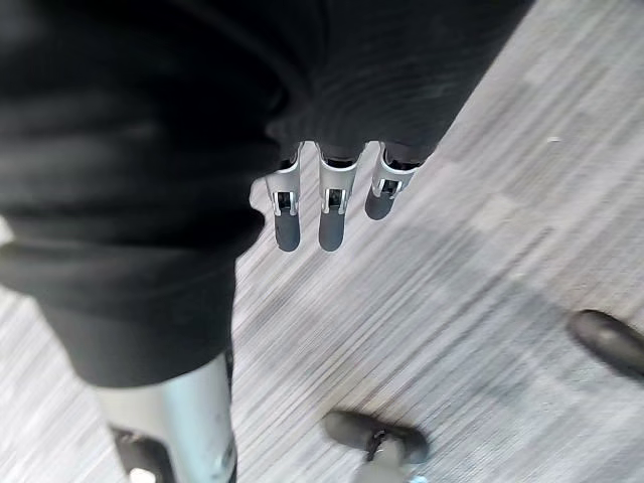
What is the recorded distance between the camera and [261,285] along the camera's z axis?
645 mm

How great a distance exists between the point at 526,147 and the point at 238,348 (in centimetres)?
64.6

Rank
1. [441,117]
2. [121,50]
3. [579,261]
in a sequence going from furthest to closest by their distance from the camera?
1. [579,261]
2. [441,117]
3. [121,50]

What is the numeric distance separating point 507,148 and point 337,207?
1.576 feet

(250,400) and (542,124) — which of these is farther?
(250,400)

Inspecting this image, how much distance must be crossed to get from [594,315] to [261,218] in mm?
562

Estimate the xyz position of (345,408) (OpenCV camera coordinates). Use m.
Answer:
(0.057, 0.279, 0.544)

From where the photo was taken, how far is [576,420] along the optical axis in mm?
426

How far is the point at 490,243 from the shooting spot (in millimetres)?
490

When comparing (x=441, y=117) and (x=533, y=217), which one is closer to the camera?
(x=441, y=117)

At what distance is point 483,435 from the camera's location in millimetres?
466

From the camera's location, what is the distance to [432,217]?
529 millimetres

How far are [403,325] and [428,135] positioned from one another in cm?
48.3

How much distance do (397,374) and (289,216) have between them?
456 mm

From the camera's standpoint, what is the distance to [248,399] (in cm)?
61.9

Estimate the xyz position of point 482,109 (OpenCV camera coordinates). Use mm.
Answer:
(291, -248, 523)

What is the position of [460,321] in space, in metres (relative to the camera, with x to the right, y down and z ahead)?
(0.238, 0.112, 0.494)

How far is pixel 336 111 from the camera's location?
0.067 m

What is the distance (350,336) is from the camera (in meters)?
0.558

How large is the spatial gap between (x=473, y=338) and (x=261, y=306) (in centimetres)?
39.8

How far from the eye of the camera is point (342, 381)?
552 mm

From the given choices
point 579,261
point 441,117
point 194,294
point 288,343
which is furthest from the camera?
point 288,343
